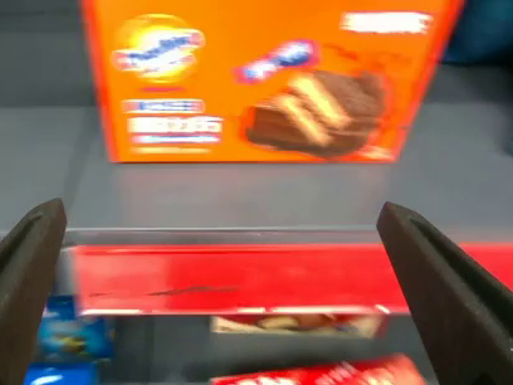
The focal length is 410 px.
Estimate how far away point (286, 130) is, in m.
0.244
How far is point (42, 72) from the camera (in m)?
0.357
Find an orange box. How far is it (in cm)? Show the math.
Location: (243, 81)
Edge pixels: (97, 81), (428, 81)
Apparent size = 428 - 97 = 331 px
True size ≈ 18.1 cm
Depth = focal length · true size / apparent size = 410 · 18.1 / 331 = 22.4 cm
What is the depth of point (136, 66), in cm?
21.7
